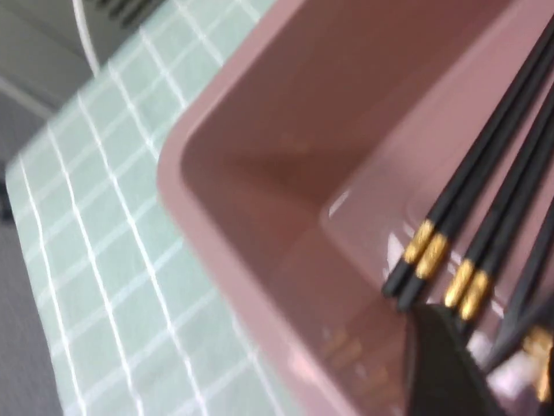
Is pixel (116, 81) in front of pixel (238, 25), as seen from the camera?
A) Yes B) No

B

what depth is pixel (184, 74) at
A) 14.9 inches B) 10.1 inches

A

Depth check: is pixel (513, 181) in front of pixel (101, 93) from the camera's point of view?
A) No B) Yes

B

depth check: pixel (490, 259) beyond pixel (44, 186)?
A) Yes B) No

B

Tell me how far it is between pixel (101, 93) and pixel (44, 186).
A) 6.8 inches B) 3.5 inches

B

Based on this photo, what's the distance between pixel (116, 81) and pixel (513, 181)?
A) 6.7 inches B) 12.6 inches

B

